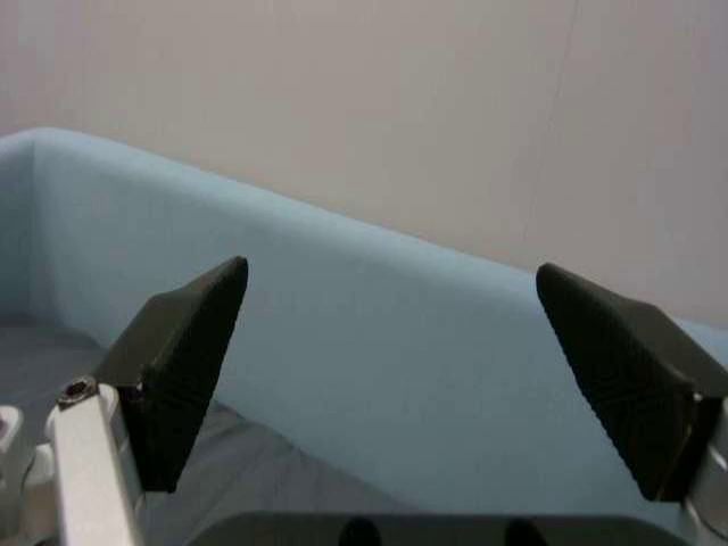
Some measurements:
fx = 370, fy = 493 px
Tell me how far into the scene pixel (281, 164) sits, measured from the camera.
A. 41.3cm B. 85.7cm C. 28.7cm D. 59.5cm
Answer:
B
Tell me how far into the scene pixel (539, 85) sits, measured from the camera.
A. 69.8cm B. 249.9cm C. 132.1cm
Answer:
A
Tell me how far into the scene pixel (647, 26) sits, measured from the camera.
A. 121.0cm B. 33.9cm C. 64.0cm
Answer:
C
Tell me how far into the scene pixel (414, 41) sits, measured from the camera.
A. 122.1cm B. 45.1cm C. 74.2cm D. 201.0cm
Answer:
C
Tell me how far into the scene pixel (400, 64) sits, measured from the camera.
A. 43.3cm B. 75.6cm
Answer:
B
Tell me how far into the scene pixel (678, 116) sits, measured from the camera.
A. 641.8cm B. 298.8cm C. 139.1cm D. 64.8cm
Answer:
D
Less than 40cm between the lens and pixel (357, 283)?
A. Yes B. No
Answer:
B
